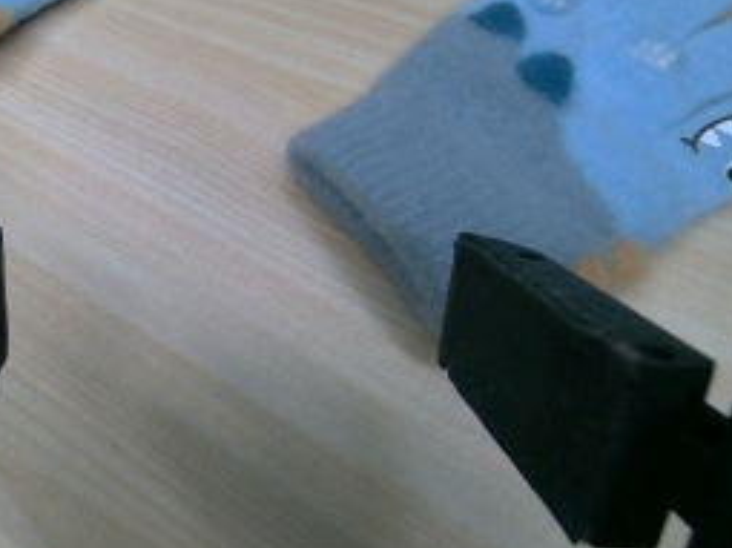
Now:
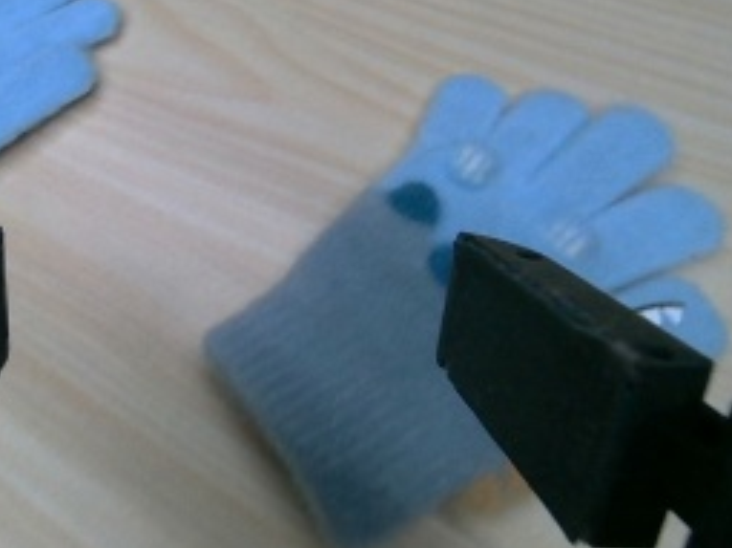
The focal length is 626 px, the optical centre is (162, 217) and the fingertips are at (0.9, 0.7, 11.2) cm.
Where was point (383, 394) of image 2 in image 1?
[482, 180]
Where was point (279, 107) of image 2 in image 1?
out of view
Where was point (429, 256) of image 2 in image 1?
[518, 65]
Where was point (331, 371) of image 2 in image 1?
[428, 159]
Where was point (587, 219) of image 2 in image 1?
[674, 38]
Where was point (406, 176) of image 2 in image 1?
[486, 2]
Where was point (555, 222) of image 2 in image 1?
[642, 40]
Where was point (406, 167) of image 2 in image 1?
out of view
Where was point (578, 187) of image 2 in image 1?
[662, 14]
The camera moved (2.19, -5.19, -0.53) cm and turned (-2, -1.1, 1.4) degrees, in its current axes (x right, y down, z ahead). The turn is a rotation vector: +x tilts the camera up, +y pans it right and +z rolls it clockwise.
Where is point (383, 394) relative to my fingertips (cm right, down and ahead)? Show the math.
Same point in image 1: (482, 180)
Lens distortion: small
Without the rotation = (482, 180) rotated by (2, 1.1, -1.4) degrees = (497, 149)
Parallax in y = 149 - 394 = -245 px
Pixels from centre = 149 - 217 = -68 px
Depth = (focal length · move down - pixels from centre · move ahead) / parallax = (626 · (-5.19) - (-68) · (-0.53)) / (-245) = (-3248.94 - 36.04) / (-245) = -3284.98 / (-245) = 13.4 cm
Right of the camera = (x - centre x) · depth / focal length = (383 - 162) · 13.4 / 626 = 4.7 cm
Down from the camera = (y - centre y) · depth / focal length = (394 - 217) · 13.4 / 626 = 3.8 cm
Offset = (right, down, depth) - fingertips = (4.7, 3.8, 13.4) - (0.9, 0.7, 11.2) = (3.8, 3.1, 2.2) cm
Between the fingers? no
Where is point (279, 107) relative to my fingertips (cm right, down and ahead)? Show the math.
Same point in image 1: out of view, so can't triangulate
Depth ≈ 19.0 cm
Right of the camera = (x - centre x) · depth / focal length = (279 - 162) · 19.0 / 626 = 3.6 cm
Down from the camera = (y - centre y) · depth / focal length = (107 - 217) · 19.0 / 626 = -3.3 cm
Offset = (right, down, depth) - fingertips = (3.6, -3.3, 19.0) - (0.9, 0.7, 11.2) = (2.7, -4.0, 7.8) cm
Between the fingers? no
